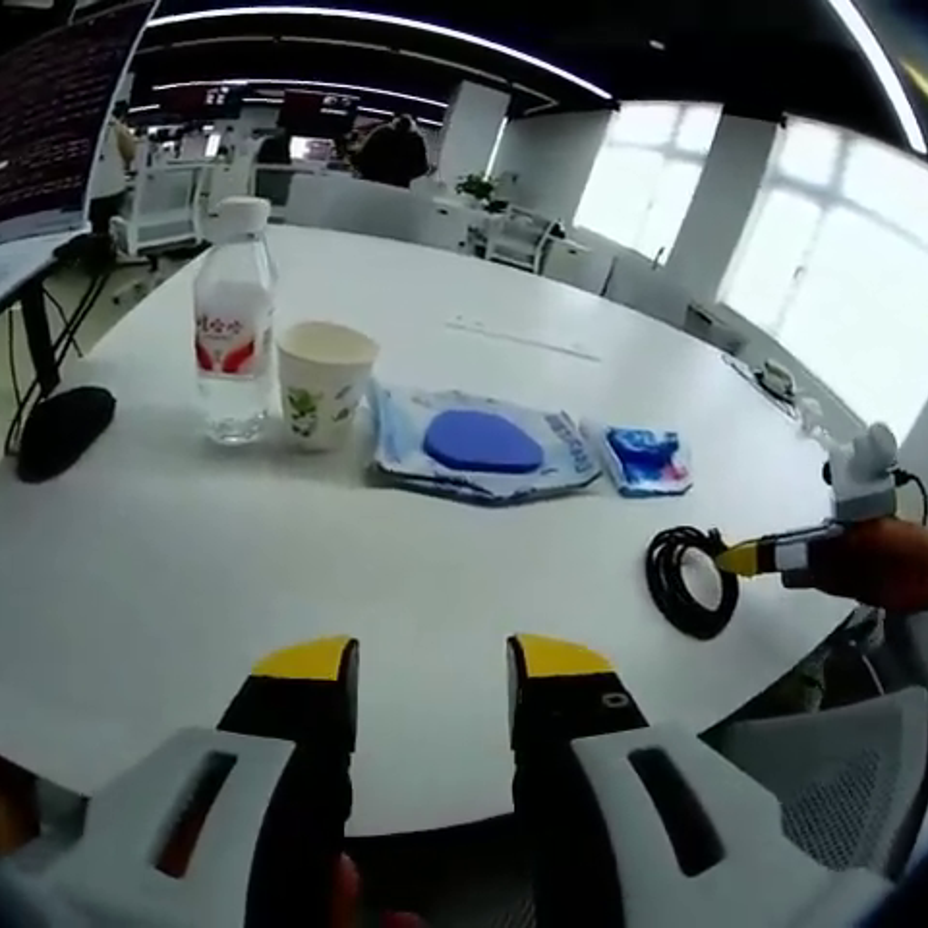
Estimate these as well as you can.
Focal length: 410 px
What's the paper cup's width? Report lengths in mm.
60 mm
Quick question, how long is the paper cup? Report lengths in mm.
95 mm
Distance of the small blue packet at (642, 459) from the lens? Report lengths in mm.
398 mm
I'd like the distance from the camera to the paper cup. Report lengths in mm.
276 mm
